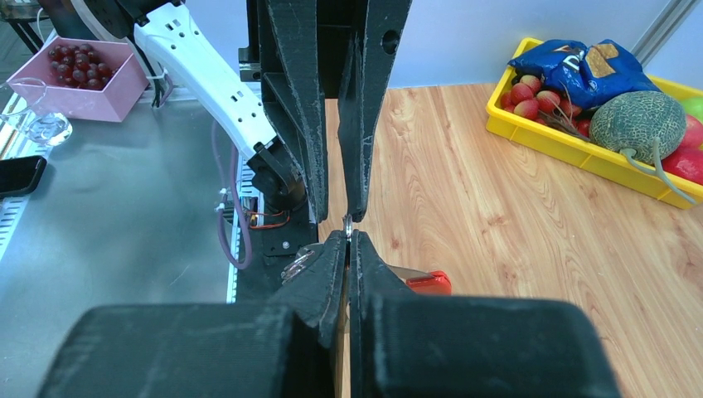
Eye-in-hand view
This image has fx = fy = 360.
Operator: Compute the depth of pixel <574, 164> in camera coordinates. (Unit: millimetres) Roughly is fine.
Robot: 615
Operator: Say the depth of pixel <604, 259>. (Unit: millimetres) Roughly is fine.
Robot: 529
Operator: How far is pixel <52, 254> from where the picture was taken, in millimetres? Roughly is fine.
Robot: 526
